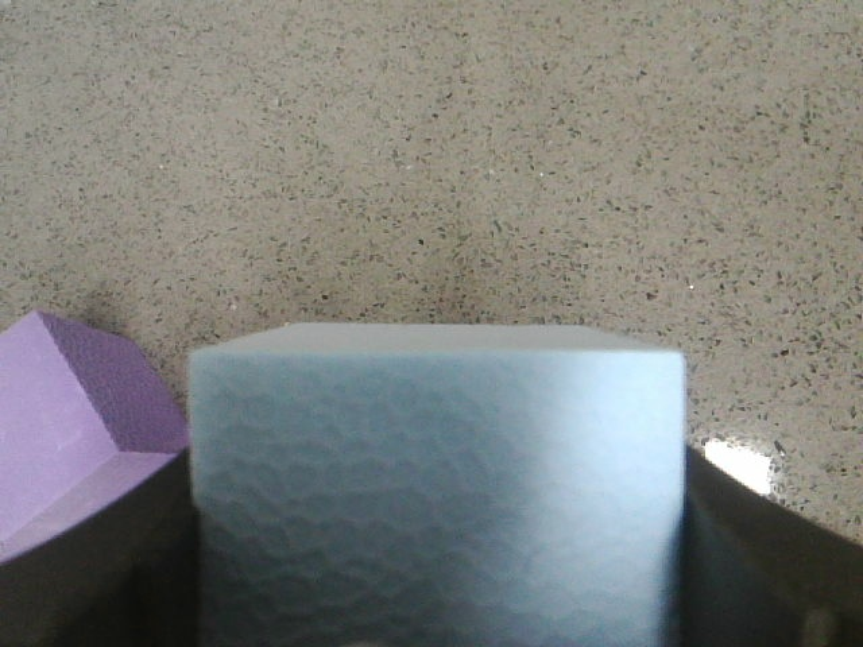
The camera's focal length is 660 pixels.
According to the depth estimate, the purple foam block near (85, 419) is 21.0 centimeters from the camera.
